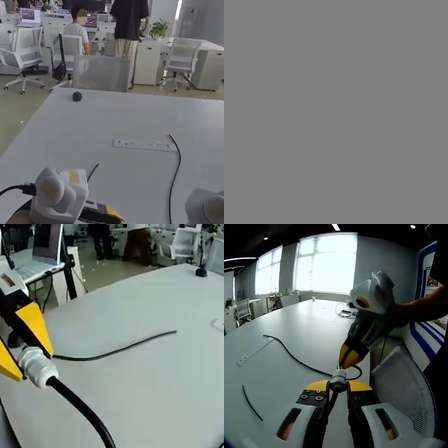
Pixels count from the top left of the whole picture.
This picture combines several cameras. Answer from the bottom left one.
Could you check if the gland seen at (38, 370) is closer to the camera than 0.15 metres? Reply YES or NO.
YES.
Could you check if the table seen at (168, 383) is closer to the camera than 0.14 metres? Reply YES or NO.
NO.
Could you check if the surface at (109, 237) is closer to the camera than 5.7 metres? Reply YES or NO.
YES.
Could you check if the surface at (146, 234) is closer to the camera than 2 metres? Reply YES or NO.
NO.
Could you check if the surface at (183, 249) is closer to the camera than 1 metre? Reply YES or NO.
NO.
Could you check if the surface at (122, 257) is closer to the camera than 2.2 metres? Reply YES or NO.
NO.
